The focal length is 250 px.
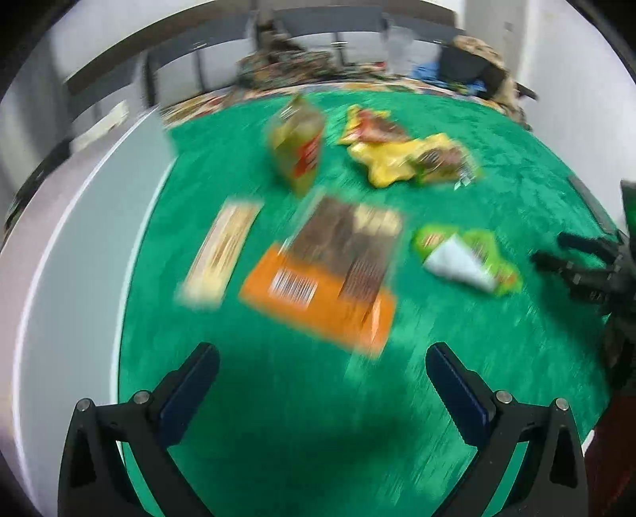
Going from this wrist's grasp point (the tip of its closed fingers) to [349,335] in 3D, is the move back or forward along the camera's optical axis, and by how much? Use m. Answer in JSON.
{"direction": "forward", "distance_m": 0.027}

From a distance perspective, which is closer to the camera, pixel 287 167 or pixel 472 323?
pixel 472 323

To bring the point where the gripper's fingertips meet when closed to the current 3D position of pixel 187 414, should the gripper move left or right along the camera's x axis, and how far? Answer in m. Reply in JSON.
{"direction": "left", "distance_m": 0.050}

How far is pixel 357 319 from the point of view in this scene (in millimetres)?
162

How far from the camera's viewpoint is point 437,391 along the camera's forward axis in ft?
0.310

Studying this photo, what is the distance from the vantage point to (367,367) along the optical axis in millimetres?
146

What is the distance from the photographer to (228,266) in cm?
18.3

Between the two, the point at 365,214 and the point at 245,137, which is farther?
the point at 245,137

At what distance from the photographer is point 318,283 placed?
0.177 m

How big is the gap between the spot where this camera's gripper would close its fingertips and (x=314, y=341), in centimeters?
2.8

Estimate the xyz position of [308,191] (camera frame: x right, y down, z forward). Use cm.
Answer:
(-1.3, -8.4, 23.9)

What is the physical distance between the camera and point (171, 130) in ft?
1.344

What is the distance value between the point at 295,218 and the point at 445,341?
0.163 meters

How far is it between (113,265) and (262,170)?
0.646ft

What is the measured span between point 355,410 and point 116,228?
256 millimetres

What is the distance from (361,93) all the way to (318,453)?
2.053ft

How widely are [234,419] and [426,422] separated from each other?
0.397 ft

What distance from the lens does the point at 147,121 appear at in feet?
0.705

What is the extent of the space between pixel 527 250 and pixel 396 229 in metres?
0.159

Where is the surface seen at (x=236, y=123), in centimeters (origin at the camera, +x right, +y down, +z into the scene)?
(-15.6, -27.8, 37.1)

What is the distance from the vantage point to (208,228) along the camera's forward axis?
0.720ft

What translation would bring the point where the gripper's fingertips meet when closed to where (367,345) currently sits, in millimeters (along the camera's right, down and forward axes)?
(30, 12, 23)

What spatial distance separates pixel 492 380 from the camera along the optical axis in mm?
130

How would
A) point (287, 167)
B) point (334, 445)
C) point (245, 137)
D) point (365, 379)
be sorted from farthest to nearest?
point (245, 137) > point (287, 167) > point (365, 379) > point (334, 445)

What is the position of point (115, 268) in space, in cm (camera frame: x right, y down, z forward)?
(-19.0, -0.4, 16.7)

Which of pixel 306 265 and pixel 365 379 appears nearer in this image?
pixel 365 379

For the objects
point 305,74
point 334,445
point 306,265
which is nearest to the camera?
point 334,445
